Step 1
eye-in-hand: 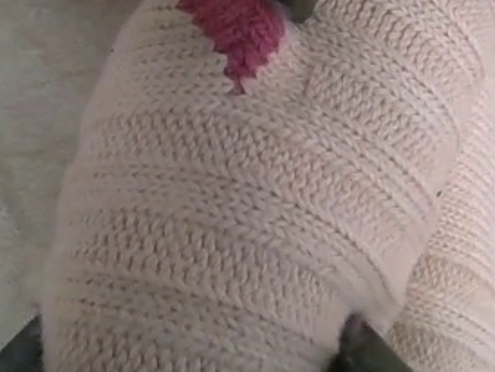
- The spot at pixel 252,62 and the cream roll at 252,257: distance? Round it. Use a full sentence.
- The straight-line distance between the spot at pixel 252,62 and the cream roll at 252,257 is 2 cm.
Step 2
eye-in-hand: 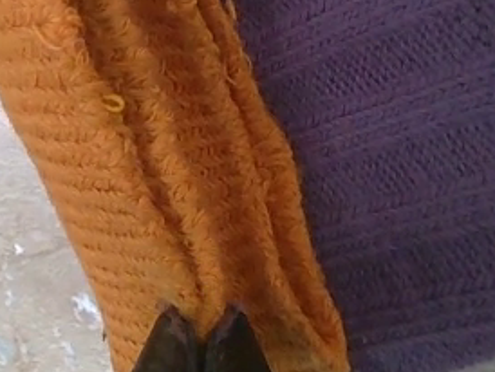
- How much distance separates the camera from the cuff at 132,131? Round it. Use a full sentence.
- The cuff at 132,131 lies at roughly 8 cm from the camera.
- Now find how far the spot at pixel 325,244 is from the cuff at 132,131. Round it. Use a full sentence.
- As the crow flies, the cuff at 132,131 to the spot at pixel 325,244 is 3 cm.
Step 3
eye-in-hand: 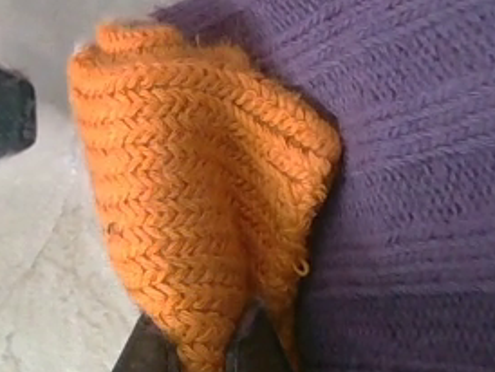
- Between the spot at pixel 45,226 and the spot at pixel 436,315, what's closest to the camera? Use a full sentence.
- In the comparison between the spot at pixel 45,226 and the spot at pixel 436,315, the closer to the camera is the spot at pixel 436,315.
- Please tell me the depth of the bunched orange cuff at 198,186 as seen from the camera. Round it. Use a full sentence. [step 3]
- The distance between the lens and the bunched orange cuff at 198,186 is 9 cm.
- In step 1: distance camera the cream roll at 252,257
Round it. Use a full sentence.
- The z-distance from the camera to the cream roll at 252,257 is 7 cm.
